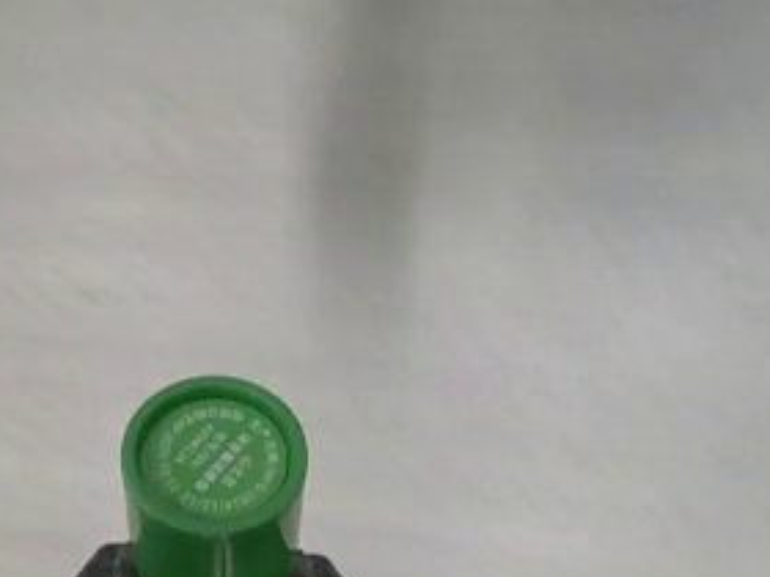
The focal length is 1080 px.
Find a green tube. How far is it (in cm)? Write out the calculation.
Pixel: (215, 454)
Edges: (136, 553), (292, 553)
Size in the image = 292 - 136 = 156 px
True size ~ 1.7 cm
Distance from the camera = focal length * true size / size in the image = 1080 * 1.7 / 156 = 11.8 cm
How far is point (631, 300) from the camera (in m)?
0.201
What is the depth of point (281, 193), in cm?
21.3
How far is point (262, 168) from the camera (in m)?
0.211
